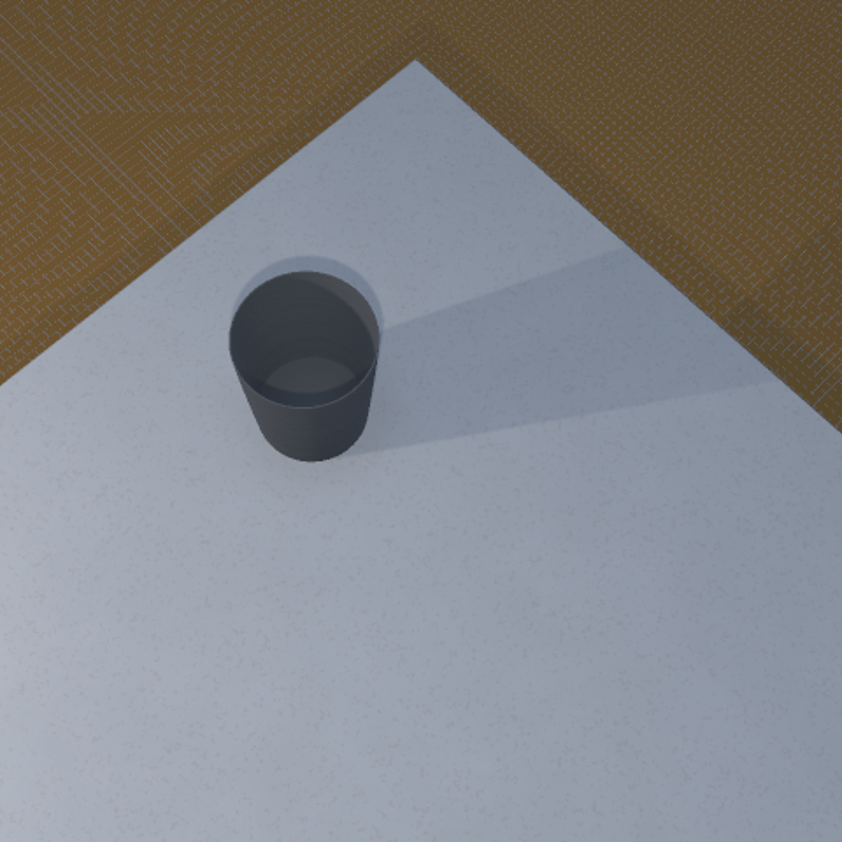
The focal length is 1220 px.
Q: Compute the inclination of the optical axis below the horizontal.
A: about 69°
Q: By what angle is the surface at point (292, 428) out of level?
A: about 87°
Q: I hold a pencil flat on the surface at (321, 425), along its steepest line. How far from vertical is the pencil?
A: about 3°
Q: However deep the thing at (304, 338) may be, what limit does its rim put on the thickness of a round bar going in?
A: about 4.0 inches
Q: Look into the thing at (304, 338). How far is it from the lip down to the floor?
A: about 5.2 inches
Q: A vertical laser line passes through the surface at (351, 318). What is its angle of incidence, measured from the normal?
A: about 87°
